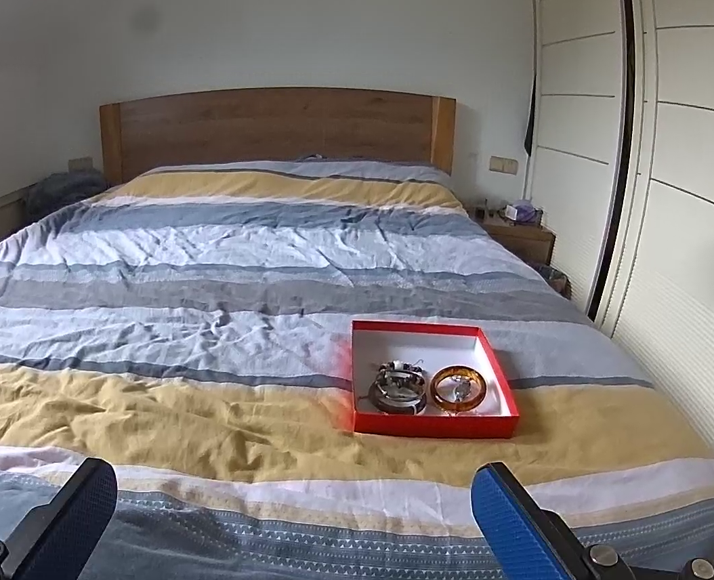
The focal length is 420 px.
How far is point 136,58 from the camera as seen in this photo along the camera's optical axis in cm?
176.3

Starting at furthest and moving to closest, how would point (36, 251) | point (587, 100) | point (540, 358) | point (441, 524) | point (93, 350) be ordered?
point (587, 100)
point (36, 251)
point (540, 358)
point (93, 350)
point (441, 524)

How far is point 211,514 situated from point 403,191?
5.196ft

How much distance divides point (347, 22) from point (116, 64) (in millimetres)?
1231

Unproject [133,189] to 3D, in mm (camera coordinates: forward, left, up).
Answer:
(1570, 934, 459)

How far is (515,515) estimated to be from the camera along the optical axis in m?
0.084

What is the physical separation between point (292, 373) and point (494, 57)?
215.2 cm

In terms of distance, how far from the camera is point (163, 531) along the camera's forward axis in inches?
10.33

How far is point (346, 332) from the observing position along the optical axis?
0.663 m

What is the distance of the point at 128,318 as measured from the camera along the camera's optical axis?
2.163ft

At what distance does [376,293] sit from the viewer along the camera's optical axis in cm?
81.4

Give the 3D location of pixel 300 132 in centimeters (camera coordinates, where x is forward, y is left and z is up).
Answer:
(198.4, 26.0, 79.6)

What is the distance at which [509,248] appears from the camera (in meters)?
1.962

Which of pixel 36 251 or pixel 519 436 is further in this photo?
pixel 36 251

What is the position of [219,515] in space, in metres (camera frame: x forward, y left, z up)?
(0.312, 0.116, -0.196)

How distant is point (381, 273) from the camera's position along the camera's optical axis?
3.048ft

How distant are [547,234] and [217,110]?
175.5cm

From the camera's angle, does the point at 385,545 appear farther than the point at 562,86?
No

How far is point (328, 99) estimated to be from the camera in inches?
76.37

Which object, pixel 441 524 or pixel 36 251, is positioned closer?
pixel 441 524

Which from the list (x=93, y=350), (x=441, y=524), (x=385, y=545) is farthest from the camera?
(x=93, y=350)

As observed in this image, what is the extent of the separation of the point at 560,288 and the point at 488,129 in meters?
0.935

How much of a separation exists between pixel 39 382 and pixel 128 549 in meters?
0.373
